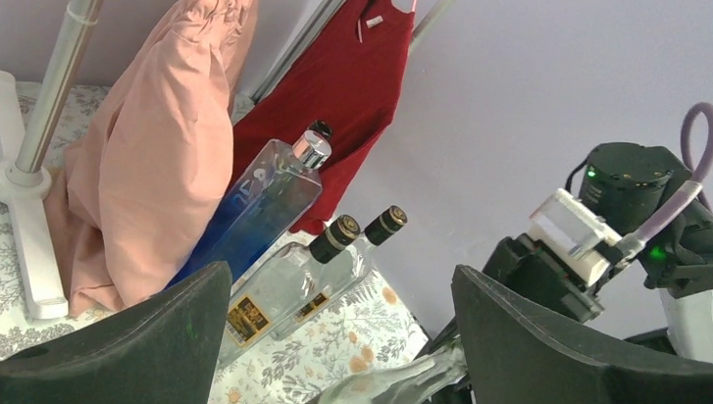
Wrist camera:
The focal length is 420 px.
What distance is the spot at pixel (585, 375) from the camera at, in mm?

roughly 67mm

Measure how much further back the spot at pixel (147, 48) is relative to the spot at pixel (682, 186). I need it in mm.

roughly 63mm

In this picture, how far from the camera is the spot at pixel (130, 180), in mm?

roughly 378mm

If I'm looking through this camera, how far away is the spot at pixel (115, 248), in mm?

roughly 428mm

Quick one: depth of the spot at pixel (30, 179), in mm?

roughly 492mm

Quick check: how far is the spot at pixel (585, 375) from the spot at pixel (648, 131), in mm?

roughly 798mm

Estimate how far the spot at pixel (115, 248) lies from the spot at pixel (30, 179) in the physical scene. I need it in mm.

roughly 170mm

